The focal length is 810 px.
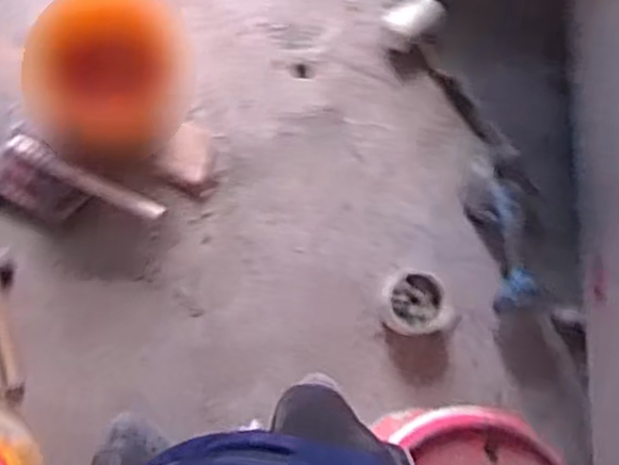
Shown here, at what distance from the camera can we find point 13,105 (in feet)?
5.157

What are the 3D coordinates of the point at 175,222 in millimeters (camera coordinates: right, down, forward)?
(-260, -19, 1547)

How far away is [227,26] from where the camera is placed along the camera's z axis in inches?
63.18

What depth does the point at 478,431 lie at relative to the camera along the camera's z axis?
1250mm

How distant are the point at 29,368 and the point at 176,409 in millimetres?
287

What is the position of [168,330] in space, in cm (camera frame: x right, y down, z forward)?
(-26.9, 18.6, 153.0)

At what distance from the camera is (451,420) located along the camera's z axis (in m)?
1.256

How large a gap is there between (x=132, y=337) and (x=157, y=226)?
21.6 centimetres

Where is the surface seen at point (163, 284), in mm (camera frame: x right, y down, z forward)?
(-281, 99, 1539)

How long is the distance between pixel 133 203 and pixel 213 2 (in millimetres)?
444

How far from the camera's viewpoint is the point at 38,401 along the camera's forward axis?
1.466 meters

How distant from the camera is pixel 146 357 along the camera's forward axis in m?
1.517

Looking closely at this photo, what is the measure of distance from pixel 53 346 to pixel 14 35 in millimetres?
645

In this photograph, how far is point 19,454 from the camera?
49.88 inches

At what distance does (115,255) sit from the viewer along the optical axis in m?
1.511

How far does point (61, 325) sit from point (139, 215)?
25.6cm

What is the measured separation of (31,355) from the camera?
1475 mm

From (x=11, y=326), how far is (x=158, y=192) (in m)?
0.381
